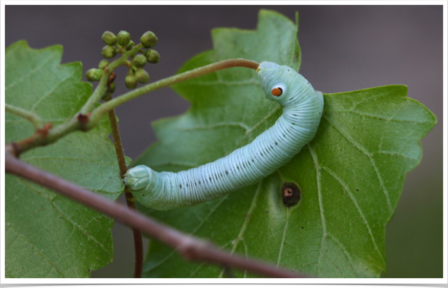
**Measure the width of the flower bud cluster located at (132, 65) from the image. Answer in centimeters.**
1.5 cm.

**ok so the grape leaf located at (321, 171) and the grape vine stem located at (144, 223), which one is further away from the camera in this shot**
The grape leaf.

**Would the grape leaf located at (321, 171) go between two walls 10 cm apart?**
Yes.

